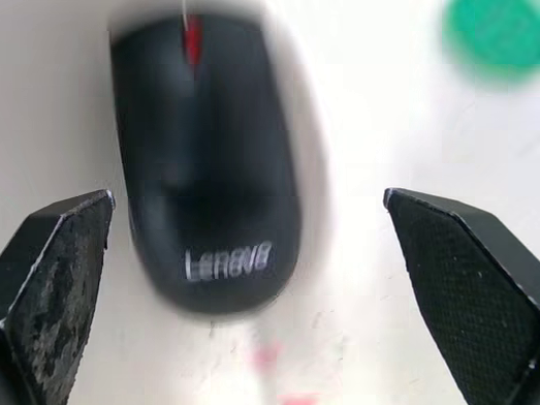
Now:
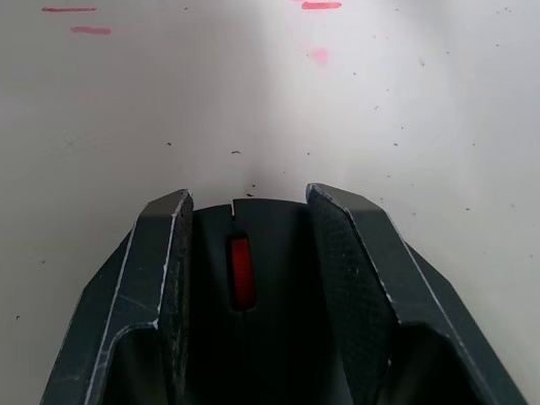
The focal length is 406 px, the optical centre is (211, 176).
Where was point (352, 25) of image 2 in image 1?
out of view
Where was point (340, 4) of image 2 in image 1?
out of view
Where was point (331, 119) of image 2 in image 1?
out of view
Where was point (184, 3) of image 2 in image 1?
out of view
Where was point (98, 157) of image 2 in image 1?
[73, 15]
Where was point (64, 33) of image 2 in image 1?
out of view
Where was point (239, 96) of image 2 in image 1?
out of view
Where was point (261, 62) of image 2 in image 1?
out of view
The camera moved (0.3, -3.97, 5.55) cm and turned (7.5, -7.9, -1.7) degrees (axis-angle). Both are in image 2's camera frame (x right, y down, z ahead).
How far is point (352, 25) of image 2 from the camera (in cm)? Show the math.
Match in image 1: out of view, so can't triangulate
Depth by eye ≈ 13.4 cm
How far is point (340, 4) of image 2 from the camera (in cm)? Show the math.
Match in image 1: out of view, so can't triangulate
Depth by eye ≈ 13.7 cm
